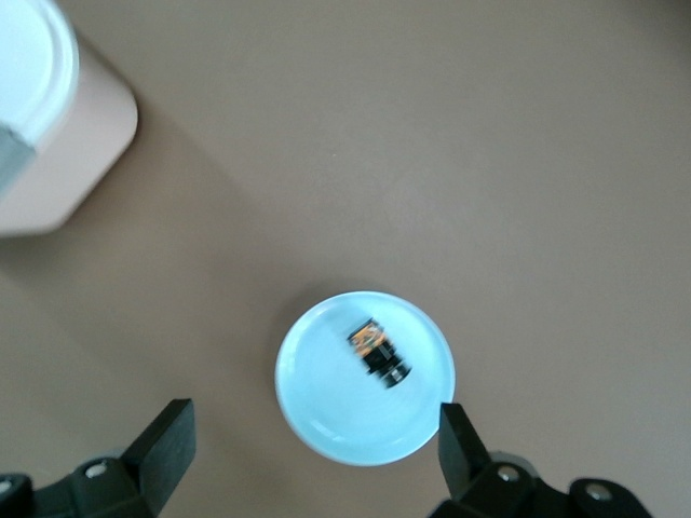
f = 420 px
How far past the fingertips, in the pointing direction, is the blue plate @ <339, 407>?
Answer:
0.28 m in the pointing direction.
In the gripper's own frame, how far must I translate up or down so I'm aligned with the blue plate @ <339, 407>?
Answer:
Move 0.13 m down.
